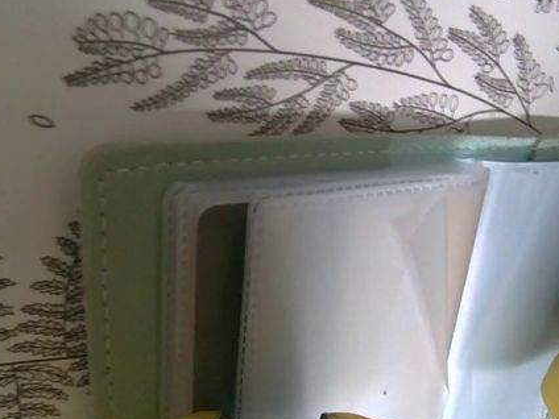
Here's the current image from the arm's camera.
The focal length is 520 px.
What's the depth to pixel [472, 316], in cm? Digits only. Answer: 13.2
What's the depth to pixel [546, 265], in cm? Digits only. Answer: 13.9
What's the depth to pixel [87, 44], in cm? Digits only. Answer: 7.2
